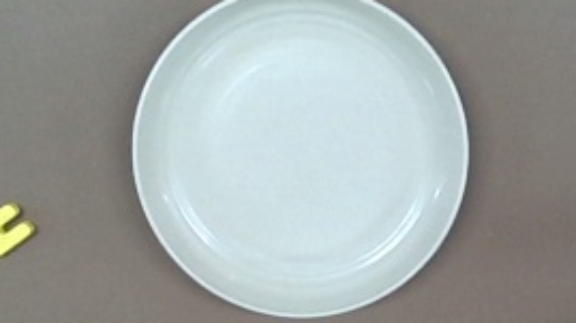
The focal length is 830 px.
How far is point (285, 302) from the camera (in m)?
0.523
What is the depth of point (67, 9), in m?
0.488
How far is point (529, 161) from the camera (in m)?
0.516
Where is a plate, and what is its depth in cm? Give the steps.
Location: (298, 142)
Edges: (133, 149), (467, 149)
Span in pixels = 467 - 133 = 334 px
Real span ~ 19.8 cm
Distance from the camera = focal length * real span / span in pixels = 830 * 19.8 / 334 = 49.2 cm
